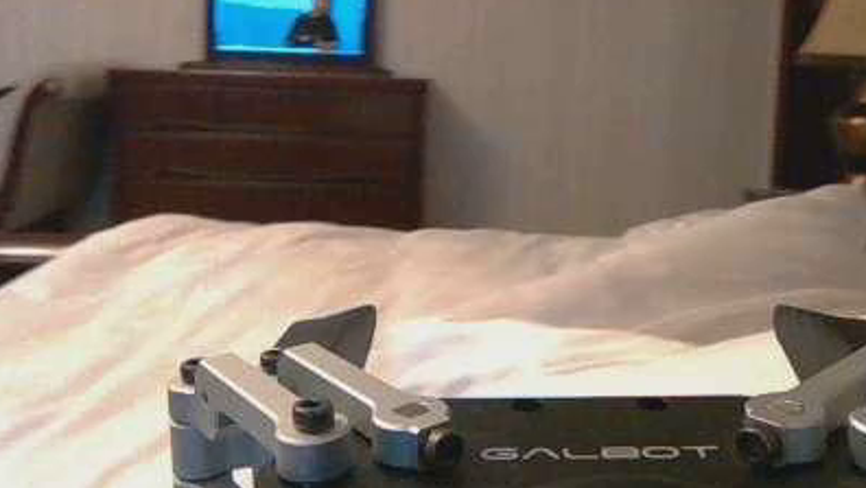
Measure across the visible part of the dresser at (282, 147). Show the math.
Actual size: about 108.8 cm
Edge pixels: (114, 142), (420, 152)
Size in the image = sqrt((420 - 114)^2 + (152 - 142)^2) = 306 px
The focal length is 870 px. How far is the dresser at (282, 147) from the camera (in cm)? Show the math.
Depth = focal length * actual size / size in the image = 870 * 108.8 / 306 = 309.3 cm
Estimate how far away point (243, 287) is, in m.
1.271
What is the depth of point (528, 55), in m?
3.704
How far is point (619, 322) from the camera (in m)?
0.776
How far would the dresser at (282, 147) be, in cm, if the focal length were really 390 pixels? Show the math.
Depth = focal length * actual size / size in the image = 390 * 108.8 / 306 = 138.7 cm
